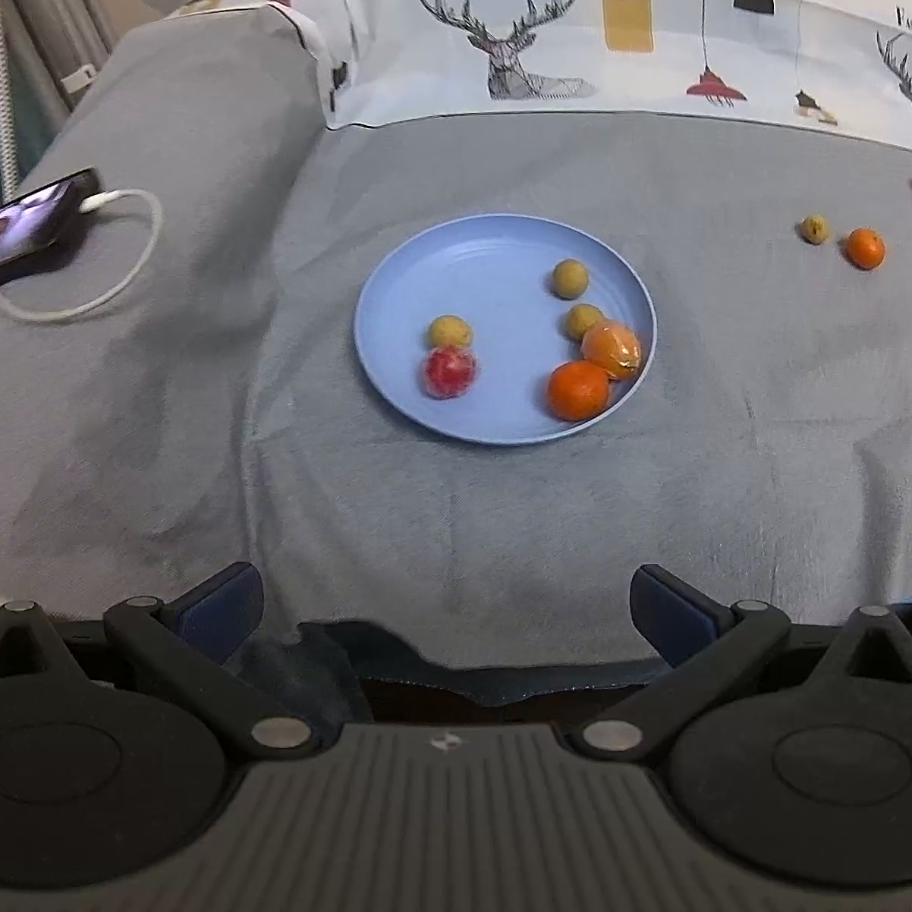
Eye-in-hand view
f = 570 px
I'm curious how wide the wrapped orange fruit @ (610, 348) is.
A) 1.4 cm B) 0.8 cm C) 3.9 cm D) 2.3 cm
C) 3.9 cm
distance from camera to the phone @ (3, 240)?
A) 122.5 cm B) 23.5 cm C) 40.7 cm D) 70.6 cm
B) 23.5 cm
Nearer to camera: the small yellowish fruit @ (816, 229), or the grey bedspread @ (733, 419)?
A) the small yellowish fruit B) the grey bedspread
B) the grey bedspread
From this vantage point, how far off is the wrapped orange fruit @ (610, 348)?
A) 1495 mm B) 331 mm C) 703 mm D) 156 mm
B) 331 mm
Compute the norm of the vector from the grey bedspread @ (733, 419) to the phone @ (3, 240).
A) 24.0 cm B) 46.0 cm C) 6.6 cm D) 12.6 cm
B) 46.0 cm
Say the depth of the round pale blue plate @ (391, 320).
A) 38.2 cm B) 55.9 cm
A) 38.2 cm
